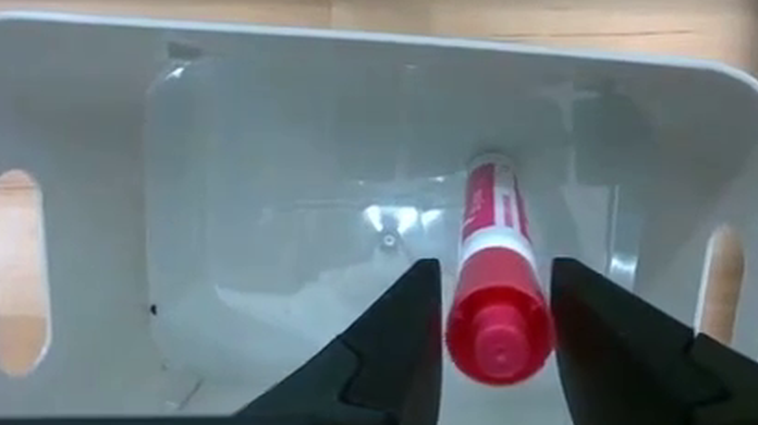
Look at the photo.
1. Measure the sideways offset of the white bin at [243, 154] from the jaws. In inches, please. Format: JSON Positive means right.
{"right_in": -3.4}
2. Please find the distance between the red marker at [498, 322] and the gripper's fingertips. In inches, please. Format: JSON
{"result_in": 0.5}
3. Would the white bin at [243, 154] remain out ahead of the end effector after it moves 1.8in forward? Format: JSON
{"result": true}
